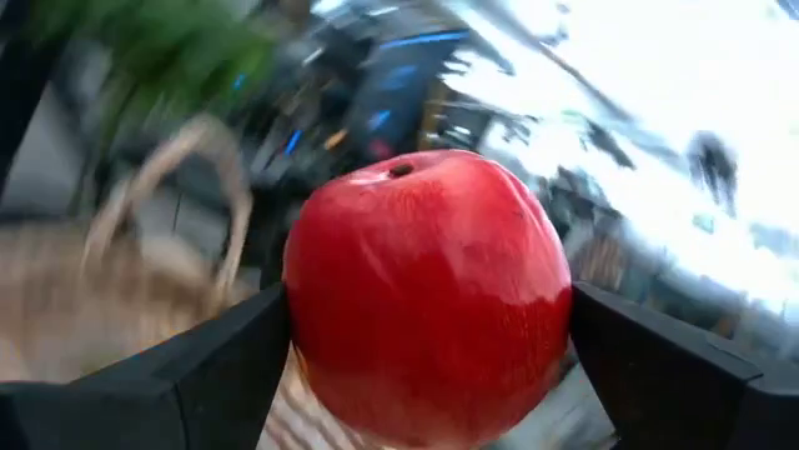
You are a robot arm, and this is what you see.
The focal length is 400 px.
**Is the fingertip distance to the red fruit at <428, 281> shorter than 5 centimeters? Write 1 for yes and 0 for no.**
1

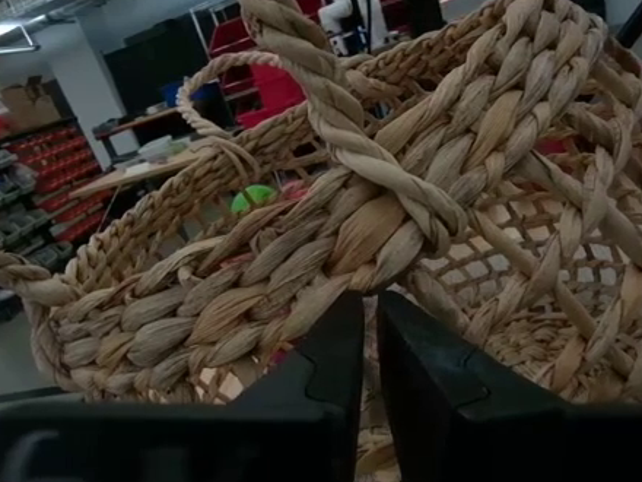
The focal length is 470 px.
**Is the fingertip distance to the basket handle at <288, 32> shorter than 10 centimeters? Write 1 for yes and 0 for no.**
1

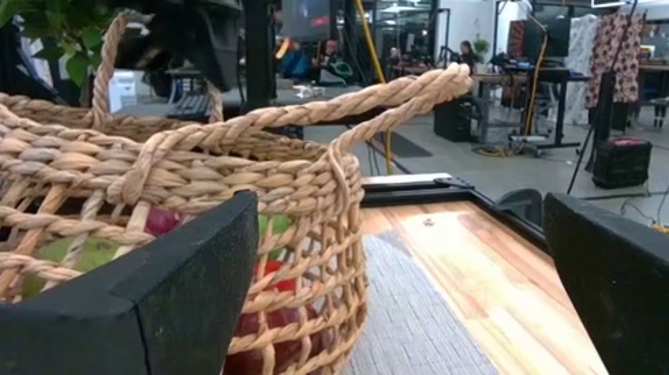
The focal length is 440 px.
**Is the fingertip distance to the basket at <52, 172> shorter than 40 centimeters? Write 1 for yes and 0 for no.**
1

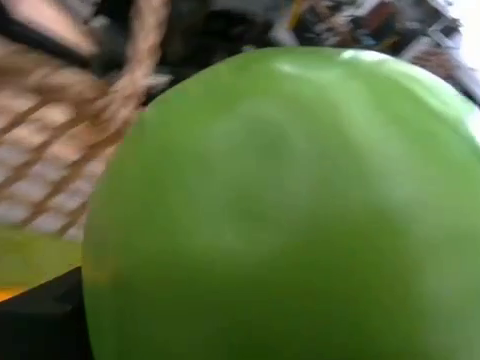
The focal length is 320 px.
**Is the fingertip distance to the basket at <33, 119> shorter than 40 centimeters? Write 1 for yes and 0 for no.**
1

